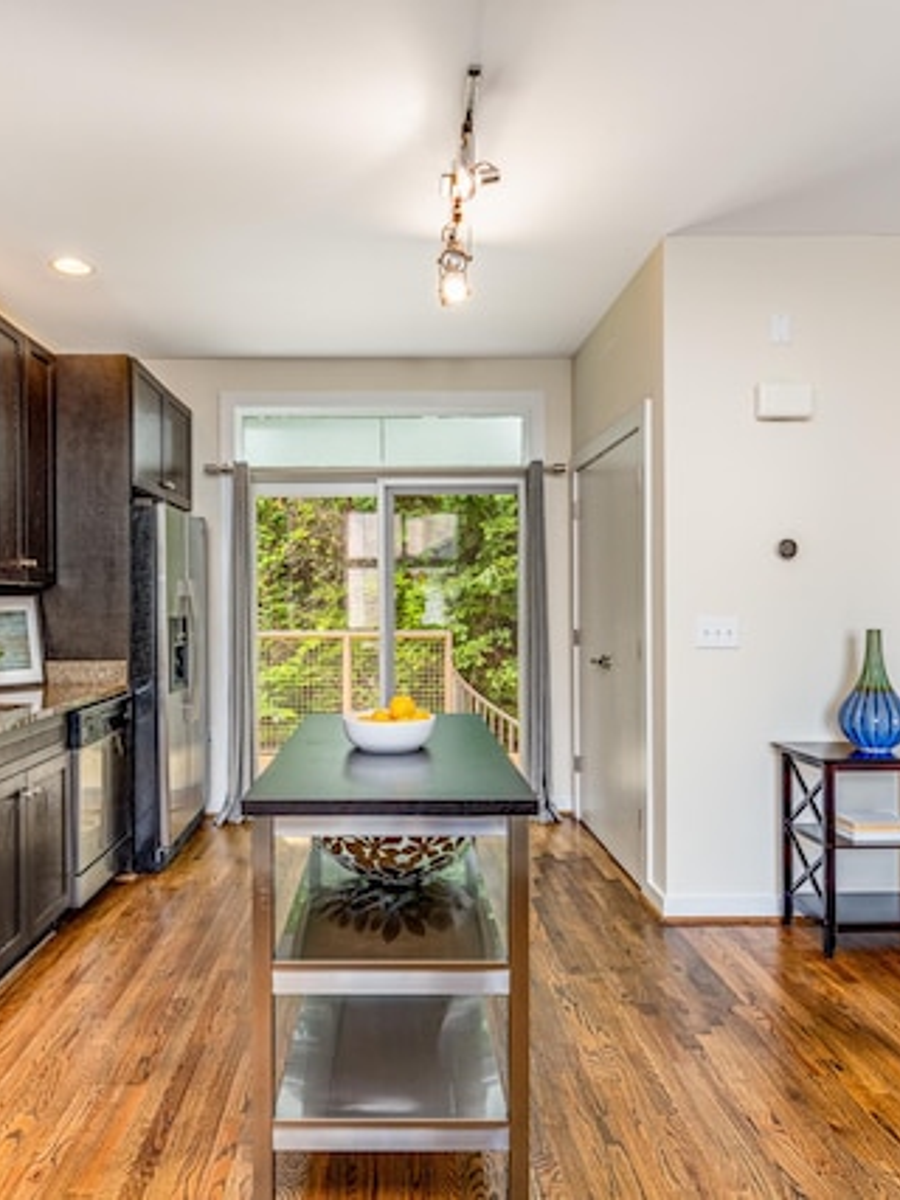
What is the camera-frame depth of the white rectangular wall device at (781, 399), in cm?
318.6
